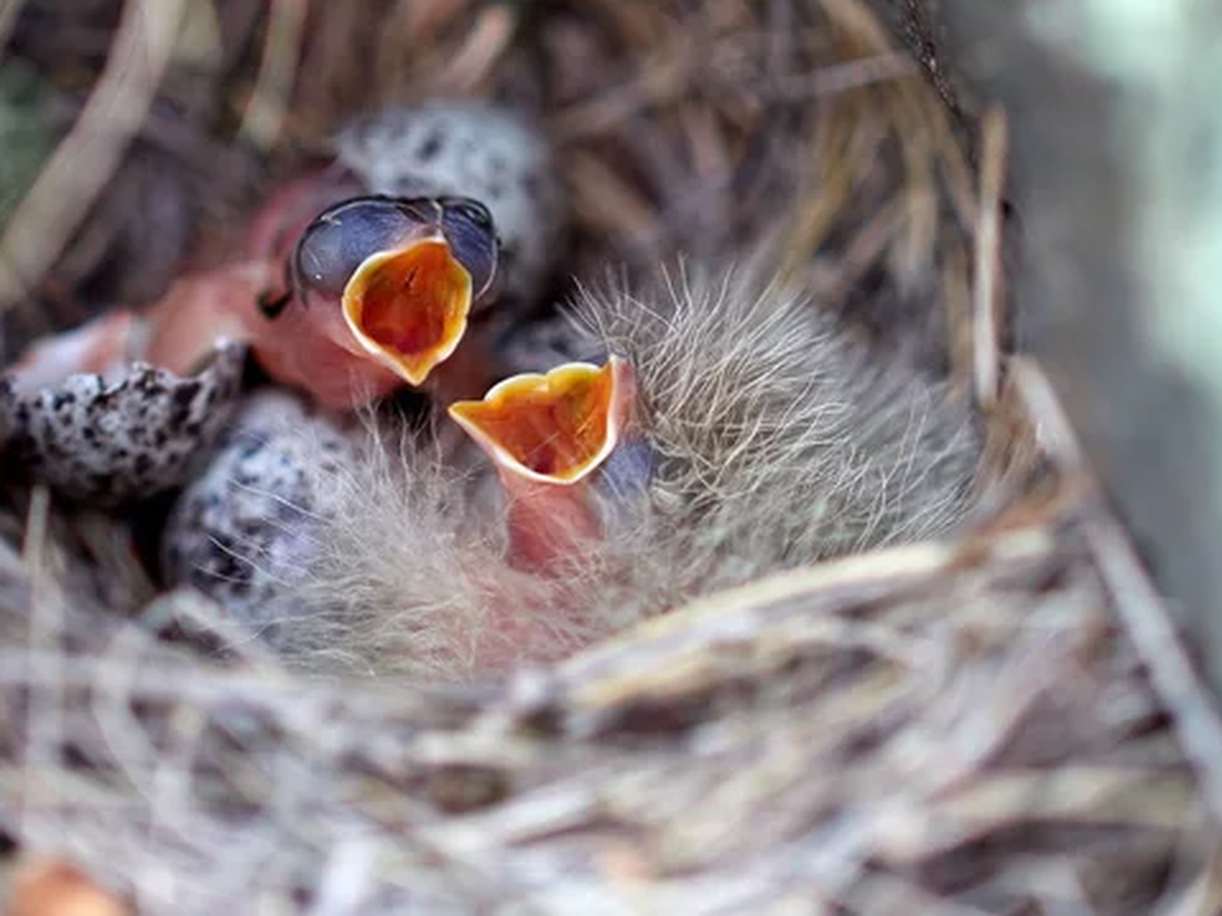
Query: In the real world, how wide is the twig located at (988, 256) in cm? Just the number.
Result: 0.2
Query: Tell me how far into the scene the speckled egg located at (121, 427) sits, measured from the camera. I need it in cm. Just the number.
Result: 20.5
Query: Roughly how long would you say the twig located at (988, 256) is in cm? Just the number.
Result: 2.4
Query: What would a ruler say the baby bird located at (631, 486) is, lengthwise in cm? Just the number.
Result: 5.7
